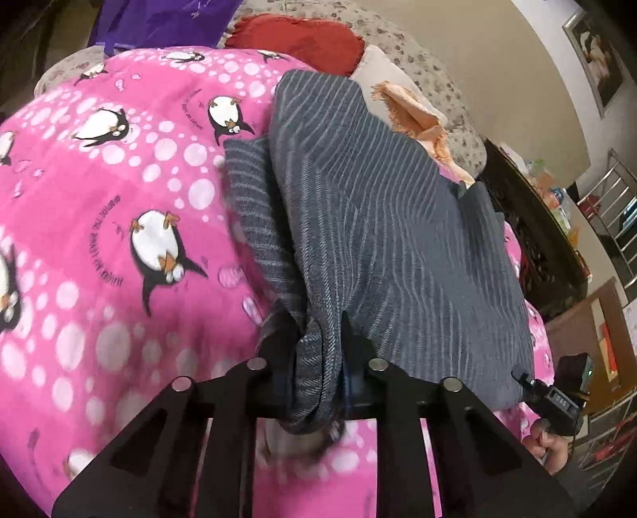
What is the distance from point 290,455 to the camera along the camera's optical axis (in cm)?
9.7

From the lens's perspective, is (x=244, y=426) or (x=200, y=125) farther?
(x=200, y=125)

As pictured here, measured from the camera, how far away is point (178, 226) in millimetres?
125

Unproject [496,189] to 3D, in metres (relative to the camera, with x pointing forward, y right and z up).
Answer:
(0.981, 0.945, 0.374)

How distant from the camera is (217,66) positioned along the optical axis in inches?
7.11

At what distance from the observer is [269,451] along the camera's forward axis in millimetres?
94

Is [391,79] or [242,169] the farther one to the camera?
[391,79]

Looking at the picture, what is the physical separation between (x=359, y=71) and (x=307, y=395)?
0.828m

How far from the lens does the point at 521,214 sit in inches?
32.46

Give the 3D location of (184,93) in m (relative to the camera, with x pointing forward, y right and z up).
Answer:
(0.157, -0.118, 0.150)

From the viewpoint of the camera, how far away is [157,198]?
122 millimetres

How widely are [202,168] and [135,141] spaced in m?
0.058

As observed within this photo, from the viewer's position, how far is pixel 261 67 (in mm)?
204

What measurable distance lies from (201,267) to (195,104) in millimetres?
150

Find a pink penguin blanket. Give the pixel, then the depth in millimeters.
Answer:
(119, 199), 105 millimeters

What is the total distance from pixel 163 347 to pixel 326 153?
0.170 metres

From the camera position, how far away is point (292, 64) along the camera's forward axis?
0.759ft

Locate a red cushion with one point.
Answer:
[299,40]
